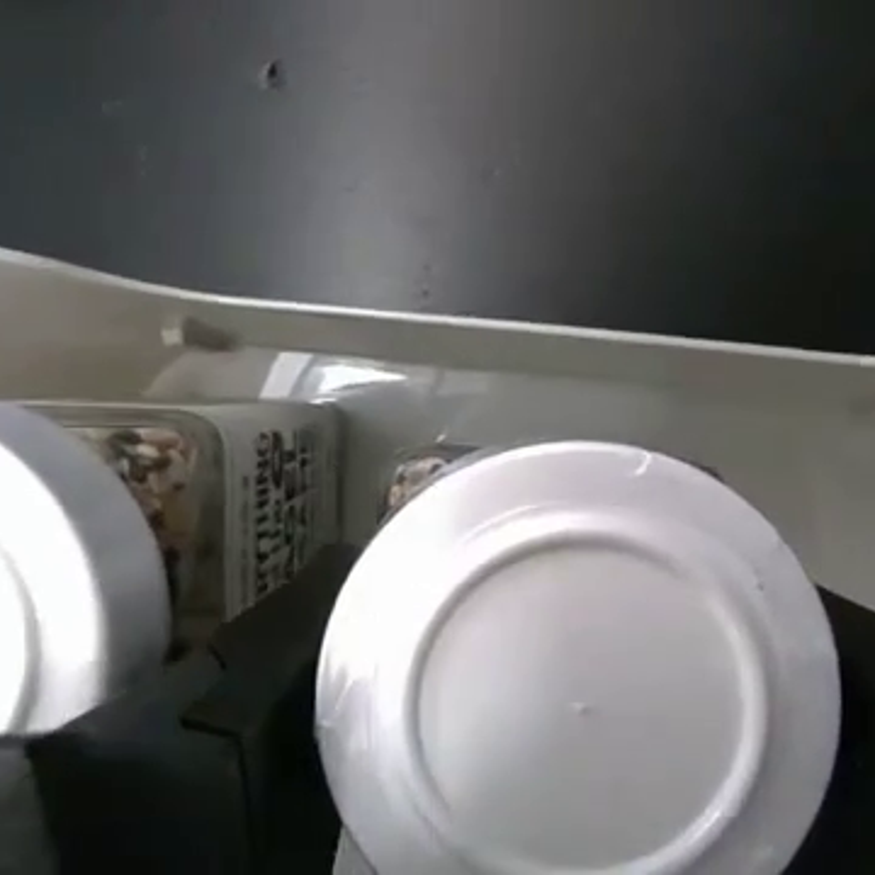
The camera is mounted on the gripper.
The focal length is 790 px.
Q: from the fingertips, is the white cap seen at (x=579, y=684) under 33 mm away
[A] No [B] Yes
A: A
